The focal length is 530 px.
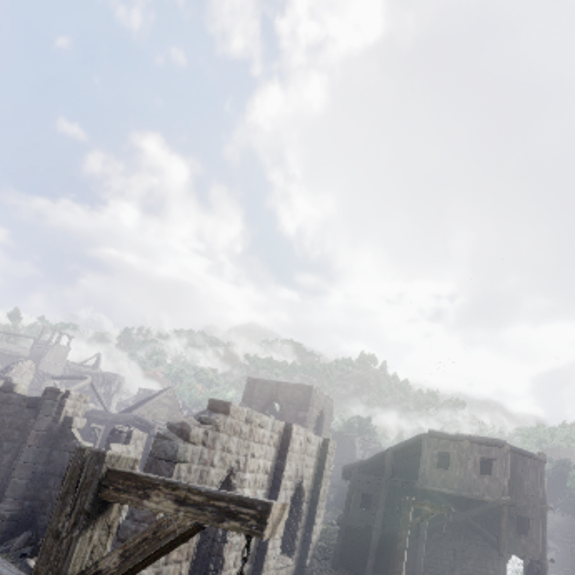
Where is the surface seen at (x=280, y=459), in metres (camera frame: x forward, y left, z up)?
(20.00, 0.05, -6.37)

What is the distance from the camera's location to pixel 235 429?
16813 mm

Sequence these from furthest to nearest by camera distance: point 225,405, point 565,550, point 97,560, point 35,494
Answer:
point 565,550 → point 35,494 → point 225,405 → point 97,560

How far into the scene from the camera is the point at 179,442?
46.8ft

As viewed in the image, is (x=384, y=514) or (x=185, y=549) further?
(x=384, y=514)

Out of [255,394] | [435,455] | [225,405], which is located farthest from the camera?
[255,394]

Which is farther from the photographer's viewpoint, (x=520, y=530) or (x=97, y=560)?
(x=520, y=530)

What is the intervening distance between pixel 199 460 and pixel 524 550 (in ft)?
74.0

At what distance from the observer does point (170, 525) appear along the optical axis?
3.33 meters

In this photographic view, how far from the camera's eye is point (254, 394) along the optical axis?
148 feet

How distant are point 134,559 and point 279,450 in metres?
17.4

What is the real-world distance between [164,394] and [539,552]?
33.7 m

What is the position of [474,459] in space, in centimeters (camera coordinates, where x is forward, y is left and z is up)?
(2864, -1058, -971)

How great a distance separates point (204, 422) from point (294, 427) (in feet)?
18.7

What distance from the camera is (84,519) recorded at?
11.7ft

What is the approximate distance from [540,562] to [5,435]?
27.1 m

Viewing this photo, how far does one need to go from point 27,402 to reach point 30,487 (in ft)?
12.1

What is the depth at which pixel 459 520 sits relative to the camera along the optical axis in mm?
28546

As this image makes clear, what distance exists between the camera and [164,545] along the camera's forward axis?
10.8ft

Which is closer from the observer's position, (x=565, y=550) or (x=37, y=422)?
(x=37, y=422)

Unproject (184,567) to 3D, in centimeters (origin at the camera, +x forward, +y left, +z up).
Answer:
(1478, 253, -739)

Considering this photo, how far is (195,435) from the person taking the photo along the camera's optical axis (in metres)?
14.7

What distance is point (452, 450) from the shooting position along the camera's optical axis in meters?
29.1
